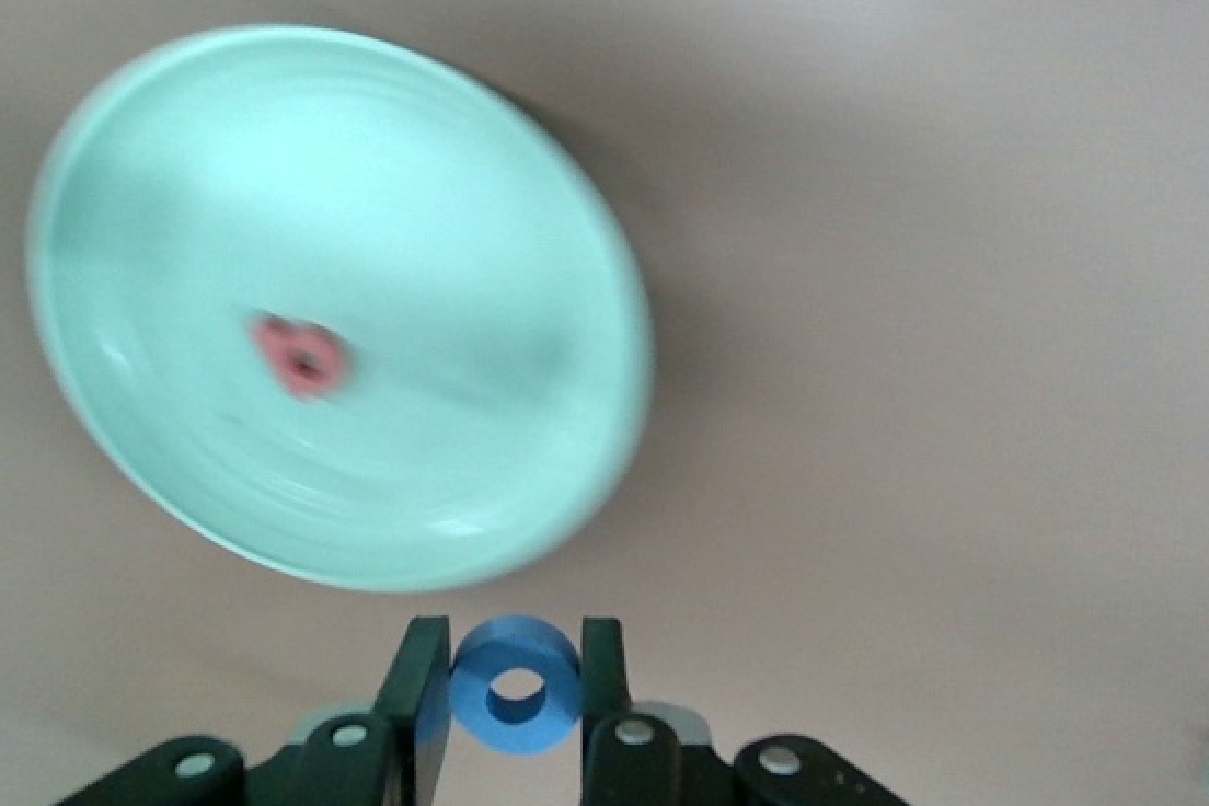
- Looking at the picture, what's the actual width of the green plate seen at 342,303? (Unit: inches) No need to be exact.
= 8
